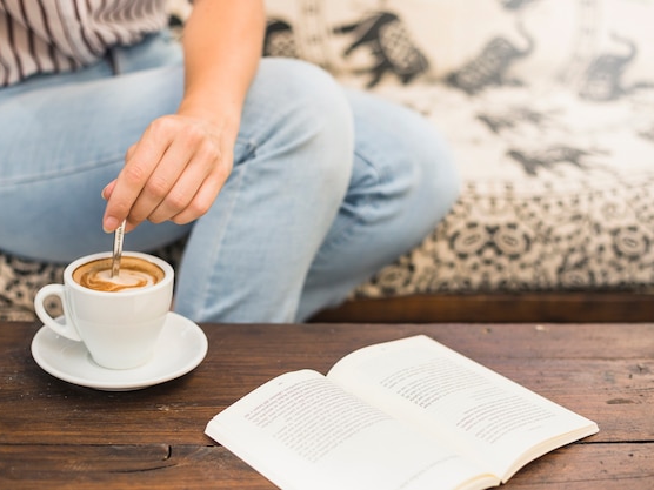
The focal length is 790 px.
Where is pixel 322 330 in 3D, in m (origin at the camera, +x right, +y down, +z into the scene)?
(0.00, 0.08, 0.76)

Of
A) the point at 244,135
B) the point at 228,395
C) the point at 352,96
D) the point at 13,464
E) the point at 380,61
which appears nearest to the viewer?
the point at 13,464

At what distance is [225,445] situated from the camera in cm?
57

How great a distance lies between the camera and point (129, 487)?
52 cm

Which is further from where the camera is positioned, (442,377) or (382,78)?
(382,78)

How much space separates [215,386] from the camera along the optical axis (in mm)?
652

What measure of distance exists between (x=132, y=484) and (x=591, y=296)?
0.96 metres

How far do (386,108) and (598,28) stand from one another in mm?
826

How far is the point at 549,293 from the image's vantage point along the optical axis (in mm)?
1285

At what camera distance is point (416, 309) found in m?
1.27

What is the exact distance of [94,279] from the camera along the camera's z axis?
2.09 ft

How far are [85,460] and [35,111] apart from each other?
511mm

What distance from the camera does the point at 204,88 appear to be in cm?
82

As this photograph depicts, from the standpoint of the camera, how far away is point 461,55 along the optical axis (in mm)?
1640

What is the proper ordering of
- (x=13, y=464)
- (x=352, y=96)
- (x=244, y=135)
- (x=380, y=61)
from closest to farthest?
(x=13, y=464), (x=244, y=135), (x=352, y=96), (x=380, y=61)

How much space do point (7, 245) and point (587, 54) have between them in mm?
1239

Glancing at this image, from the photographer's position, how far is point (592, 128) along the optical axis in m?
1.49

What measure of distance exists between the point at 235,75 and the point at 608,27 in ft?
3.65

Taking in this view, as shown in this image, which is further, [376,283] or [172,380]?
[376,283]

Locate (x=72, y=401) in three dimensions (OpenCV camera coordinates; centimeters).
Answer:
(-20, 12, 61)

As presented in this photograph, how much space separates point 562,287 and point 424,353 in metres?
0.62

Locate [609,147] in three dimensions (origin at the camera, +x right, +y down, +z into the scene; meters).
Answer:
(0.50, -0.17, 1.39)

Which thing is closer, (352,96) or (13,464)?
(13,464)
